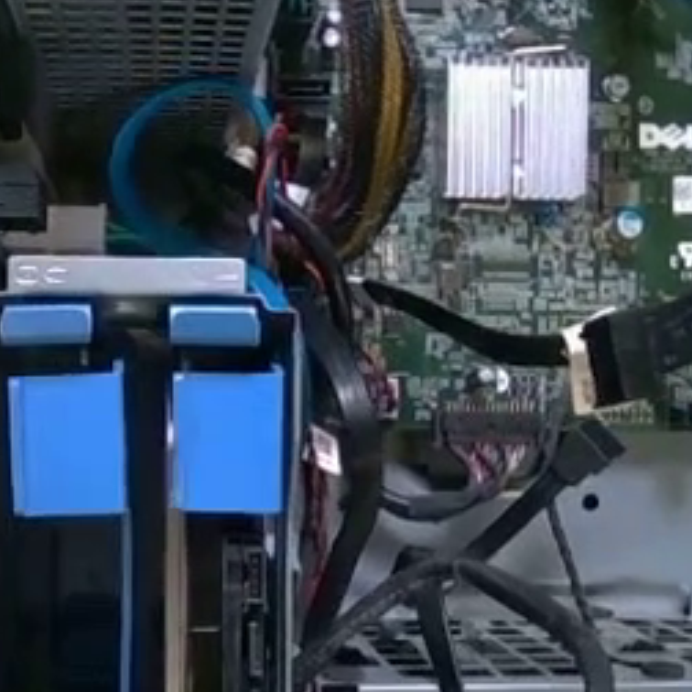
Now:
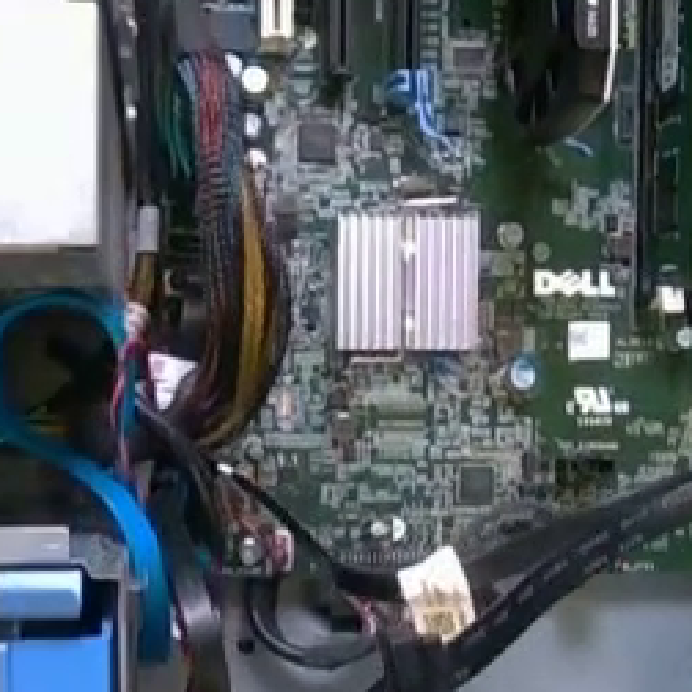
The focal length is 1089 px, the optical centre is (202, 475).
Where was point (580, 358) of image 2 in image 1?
[684, 212]
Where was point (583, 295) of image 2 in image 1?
[687, 149]
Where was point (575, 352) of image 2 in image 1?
[679, 206]
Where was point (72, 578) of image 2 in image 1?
[248, 311]
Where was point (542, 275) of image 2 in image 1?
[646, 129]
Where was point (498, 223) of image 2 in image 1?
[604, 75]
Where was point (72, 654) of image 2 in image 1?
[247, 389]
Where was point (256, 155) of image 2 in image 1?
hidden
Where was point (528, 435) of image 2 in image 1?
[632, 288]
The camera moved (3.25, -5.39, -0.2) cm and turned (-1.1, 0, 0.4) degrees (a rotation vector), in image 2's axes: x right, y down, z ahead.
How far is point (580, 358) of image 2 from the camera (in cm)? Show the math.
Match in image 1: (684, 212)
Lens distortion: small
With the camera's turn undone = (684, 212) rotated by (1.1, 0, -0.4) degrees = (684, 186)
Shift in y = 186 - 358 = -172 px
Pixels from centre = 186 - 475 = -289 px
Depth = (focal length * move down - pixels from centre * move ahead) / shift = (1089 * (-5.39) - (-289) * (-0.2)) / (-172) = (-5869.71 - 57.8) / (-172) = -5927.51 / (-172) = 34.5 cm
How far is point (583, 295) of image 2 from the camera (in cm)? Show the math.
Match in image 1: (687, 149)
Lens distortion: small
With the camera's turn undone = (687, 149) rotated by (1.1, 0, -0.4) degrees = (688, 123)
Shift in y = 123 - 295 = -172 px
Pixels from centre = 123 - 475 = -352 px
Depth = (focal length * move down - pixels from centre * move ahead) / shift = (1089 * (-5.39) - (-352) * (-0.2)) / (-172) = (-5869.71 - 70.4) / (-172) = -5940.11 / (-172) = 34.5 cm
